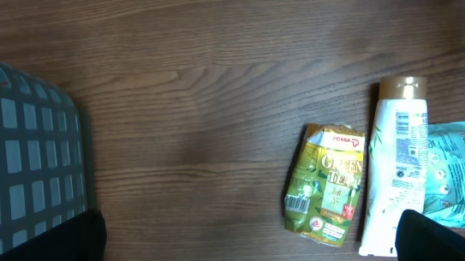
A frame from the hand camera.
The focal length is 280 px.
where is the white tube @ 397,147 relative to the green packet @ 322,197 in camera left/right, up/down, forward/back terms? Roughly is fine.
0.08 meters to the right, 0.06 meters up, 0.00 meters back.
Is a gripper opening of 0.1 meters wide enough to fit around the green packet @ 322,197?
Yes.
